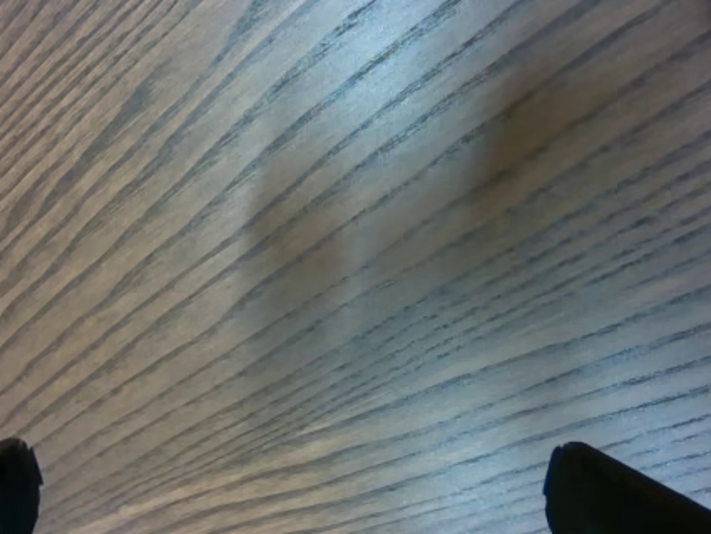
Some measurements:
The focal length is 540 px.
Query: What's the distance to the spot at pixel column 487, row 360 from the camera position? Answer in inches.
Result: 6.4
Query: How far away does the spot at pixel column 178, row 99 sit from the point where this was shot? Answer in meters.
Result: 0.152
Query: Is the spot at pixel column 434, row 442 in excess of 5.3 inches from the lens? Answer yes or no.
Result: Yes.
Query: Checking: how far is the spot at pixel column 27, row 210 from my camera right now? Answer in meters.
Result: 0.173
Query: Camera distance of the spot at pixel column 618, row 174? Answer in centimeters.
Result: 14.1
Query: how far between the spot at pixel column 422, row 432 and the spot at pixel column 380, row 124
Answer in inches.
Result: 3.8
